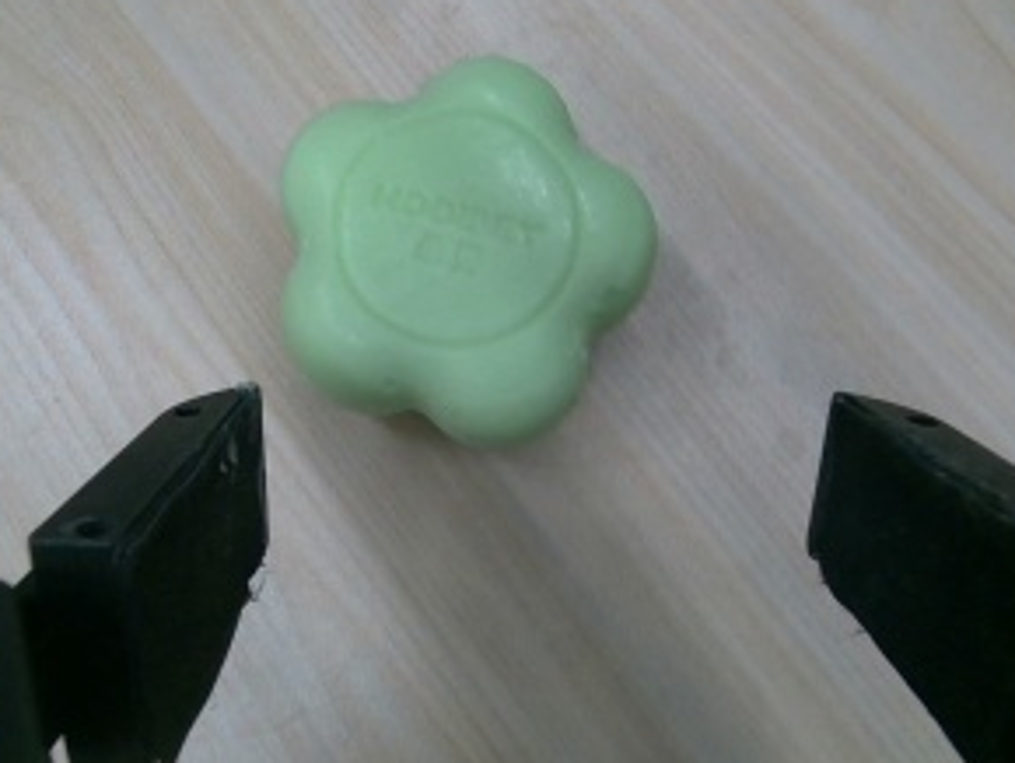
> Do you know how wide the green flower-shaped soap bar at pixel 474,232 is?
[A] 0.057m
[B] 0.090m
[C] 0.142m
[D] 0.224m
[A] 0.057m
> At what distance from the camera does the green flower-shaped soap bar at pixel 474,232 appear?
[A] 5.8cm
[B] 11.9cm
[B] 11.9cm
